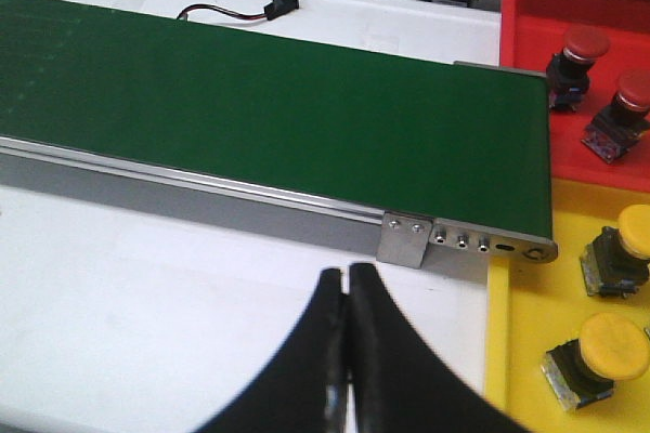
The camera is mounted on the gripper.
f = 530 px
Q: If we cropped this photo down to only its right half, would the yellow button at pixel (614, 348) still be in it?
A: Yes.
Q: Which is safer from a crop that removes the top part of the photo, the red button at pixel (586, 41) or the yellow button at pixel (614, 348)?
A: The yellow button.
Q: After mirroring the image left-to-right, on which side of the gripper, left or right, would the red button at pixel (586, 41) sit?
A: Left.
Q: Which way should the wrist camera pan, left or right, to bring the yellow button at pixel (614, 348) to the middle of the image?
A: Right.
